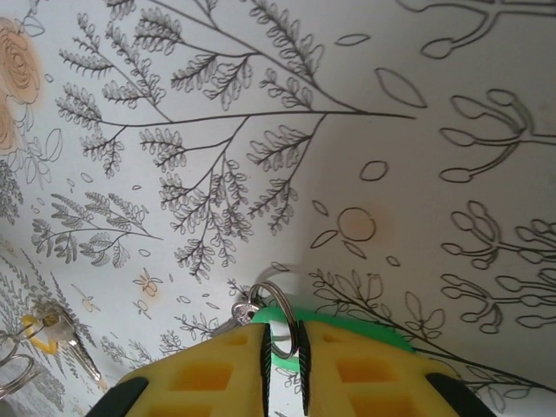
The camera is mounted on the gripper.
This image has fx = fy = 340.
| camera-to-yellow key located at (43, 326) distance | 208 mm |
| camera-to-spot at (423, 75) distance | 61 mm |
| camera-to-spot at (499, 299) distance | 69 mm |
